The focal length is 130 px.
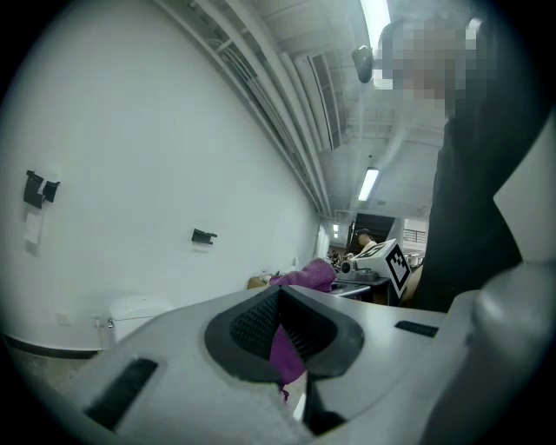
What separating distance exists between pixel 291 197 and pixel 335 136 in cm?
126.8

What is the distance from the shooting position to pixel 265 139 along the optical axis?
1554 millimetres

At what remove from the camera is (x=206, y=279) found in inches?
41.26

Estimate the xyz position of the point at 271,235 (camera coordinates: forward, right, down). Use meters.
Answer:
(1.970, -0.108, 0.205)

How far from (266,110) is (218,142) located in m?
0.81

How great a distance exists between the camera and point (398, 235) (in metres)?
3.17

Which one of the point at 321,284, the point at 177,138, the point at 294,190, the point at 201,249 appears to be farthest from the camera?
the point at 294,190

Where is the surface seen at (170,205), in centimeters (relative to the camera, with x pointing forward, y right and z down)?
(74.9, -73.8, -11.0)

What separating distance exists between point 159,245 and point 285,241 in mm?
1964

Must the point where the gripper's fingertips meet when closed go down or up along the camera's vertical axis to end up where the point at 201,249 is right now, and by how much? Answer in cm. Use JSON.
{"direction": "down", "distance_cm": 17.8}

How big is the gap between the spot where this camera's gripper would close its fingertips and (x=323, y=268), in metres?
0.06

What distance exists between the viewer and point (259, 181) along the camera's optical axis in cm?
157.1

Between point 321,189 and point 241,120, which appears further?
point 321,189

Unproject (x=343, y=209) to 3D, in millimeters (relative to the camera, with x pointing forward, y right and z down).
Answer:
(3736, 1966, -354)

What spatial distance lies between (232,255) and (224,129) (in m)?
1.25

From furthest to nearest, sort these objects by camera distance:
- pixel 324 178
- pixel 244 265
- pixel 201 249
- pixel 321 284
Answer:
pixel 324 178
pixel 244 265
pixel 201 249
pixel 321 284

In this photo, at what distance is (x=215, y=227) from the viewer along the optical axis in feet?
3.64

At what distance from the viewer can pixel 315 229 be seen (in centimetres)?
438.3

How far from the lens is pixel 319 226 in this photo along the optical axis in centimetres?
460.3

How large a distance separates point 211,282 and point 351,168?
9.411 feet

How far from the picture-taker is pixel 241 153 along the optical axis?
1258 millimetres

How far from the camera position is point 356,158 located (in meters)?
1.79

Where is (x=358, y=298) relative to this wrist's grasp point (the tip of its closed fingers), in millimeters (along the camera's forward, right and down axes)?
(21, 88, 39)

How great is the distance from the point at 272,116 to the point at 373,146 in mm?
1583

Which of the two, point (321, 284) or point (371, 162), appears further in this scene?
point (371, 162)

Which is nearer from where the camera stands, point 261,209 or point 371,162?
point 261,209

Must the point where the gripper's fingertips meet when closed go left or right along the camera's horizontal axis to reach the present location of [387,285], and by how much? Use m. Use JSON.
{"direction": "right", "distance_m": 0.129}
